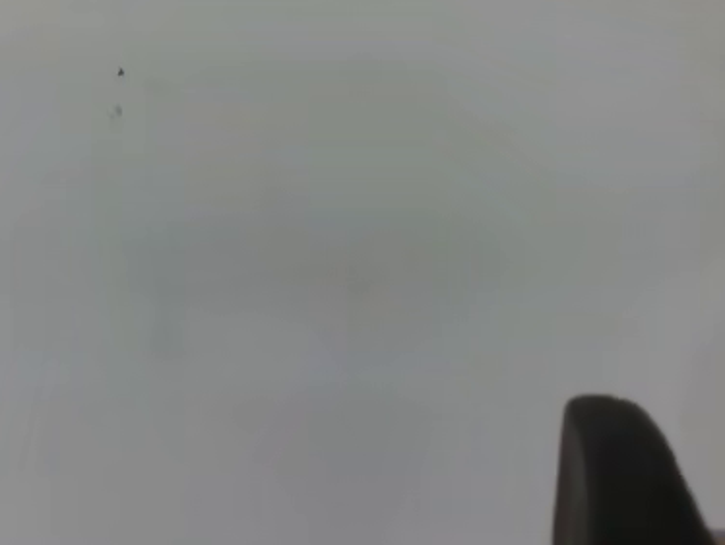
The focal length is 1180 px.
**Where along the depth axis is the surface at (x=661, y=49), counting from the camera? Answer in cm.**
Approximately 55.7 cm.

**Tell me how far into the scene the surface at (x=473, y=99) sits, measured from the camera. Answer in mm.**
Approximately 542 mm.

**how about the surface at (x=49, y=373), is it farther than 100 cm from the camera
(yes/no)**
No.

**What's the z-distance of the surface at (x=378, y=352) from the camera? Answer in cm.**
Approximately 49.2 cm.

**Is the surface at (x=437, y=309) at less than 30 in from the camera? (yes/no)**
Yes.

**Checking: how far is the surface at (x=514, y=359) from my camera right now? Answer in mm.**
Approximately 493 mm.

